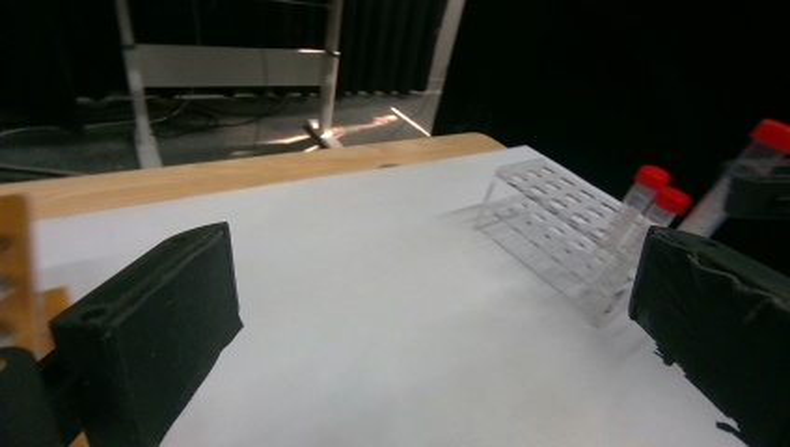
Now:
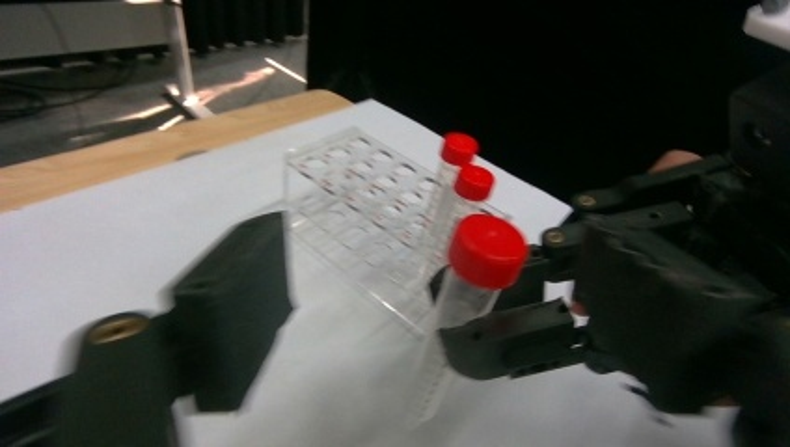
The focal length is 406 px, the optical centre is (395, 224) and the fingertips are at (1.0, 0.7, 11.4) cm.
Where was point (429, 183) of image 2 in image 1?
[605, 207]
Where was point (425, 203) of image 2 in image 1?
[607, 219]
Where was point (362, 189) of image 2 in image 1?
[556, 201]
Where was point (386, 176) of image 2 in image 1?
[572, 196]
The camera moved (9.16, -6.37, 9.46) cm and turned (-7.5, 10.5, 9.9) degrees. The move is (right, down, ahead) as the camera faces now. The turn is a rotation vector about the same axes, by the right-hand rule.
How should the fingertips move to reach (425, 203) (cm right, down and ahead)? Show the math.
Match in image 1: (607, 219)
Lens distortion: small
Without the rotation = (607, 219) rotated by (7.5, -10.5, -9.9) degrees = (514, 140)
Shift in x = 514 - 425 = 89 px
Pixels from centre = 514 - 395 = 119 px
Depth = (focal length * move right - pixels from centre * move ahead) / shift = (406 * 9.16 - 119 * 9.46) / 89 = (3718.96 - 1125.74) / 89 = 2593.22 / 89 = 29.1 cm
Right of the camera = (x - centre x) * depth / focal length = (425 - 395) * 29.1 / 406 = 2.2 cm
Down from the camera = (y - centre y) * depth / focal length = (203 - 224) * 29.1 / 406 = -1.5 cm
From the fingertips = (right, down, depth) - fingertips = (2.2, -1.5, 29.1) - (1.0, 0.7, 11.4) = (1.2, -2.2, 17.7) cm
Between the fingers? no
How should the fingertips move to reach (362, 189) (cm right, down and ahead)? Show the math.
Match in image 1: (556, 201)
Lens distortion: small
Without the rotation = (556, 201) rotated by (7.5, -10.5, -9.9) degrees = (467, 129)
Shift in x = 467 - 362 = 105 px
Pixels from centre = 467 - 395 = 72 px
Depth = (focal length * move right - pixels from centre * move ahead) / shift = (406 * 9.16 - 72 * 9.46) / 105 = (3718.96 - 681.12) / 105 = 3037.84 / 105 = 28.9 cm
Right of the camera = (x - centre x) * depth / focal length = (362 - 395) * 28.9 / 406 = -2.3 cm
Down from the camera = (y - centre y) * depth / focal length = (189 - 224) * 28.9 / 406 = -2.5 cm
From the fingertips = (right, down, depth) - fingertips = (-2.3, -2.5, 28.9) - (1.0, 0.7, 11.4) = (-3.3, -3.2, 17.5) cm
Between the fingers? no
